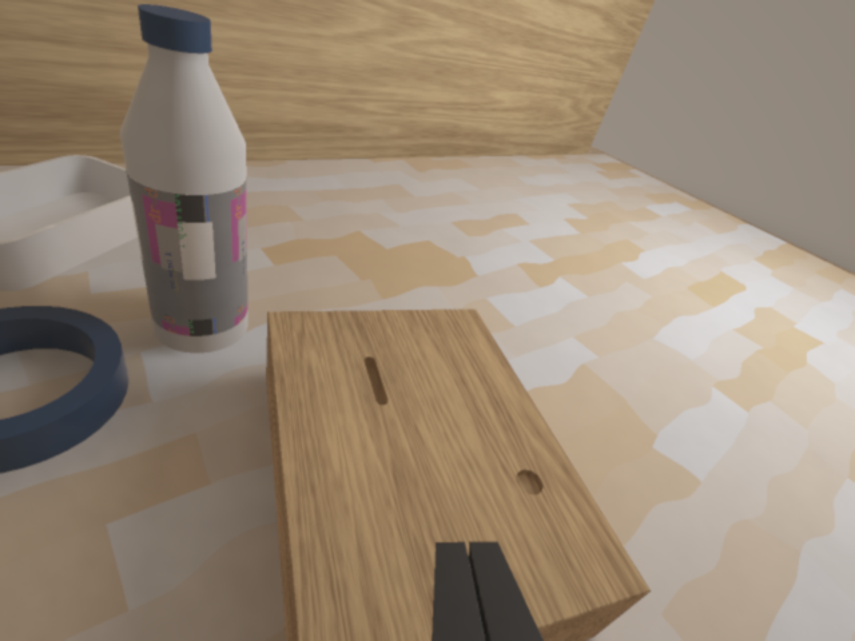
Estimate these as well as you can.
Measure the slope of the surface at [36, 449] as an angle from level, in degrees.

90

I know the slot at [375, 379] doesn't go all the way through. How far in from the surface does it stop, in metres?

0.007

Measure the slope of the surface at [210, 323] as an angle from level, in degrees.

90

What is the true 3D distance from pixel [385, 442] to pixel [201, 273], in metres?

0.151

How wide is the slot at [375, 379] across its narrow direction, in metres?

0.007

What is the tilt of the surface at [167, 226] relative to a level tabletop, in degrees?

90

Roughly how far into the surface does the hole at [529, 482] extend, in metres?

0.004

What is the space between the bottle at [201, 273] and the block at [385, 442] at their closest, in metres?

0.037

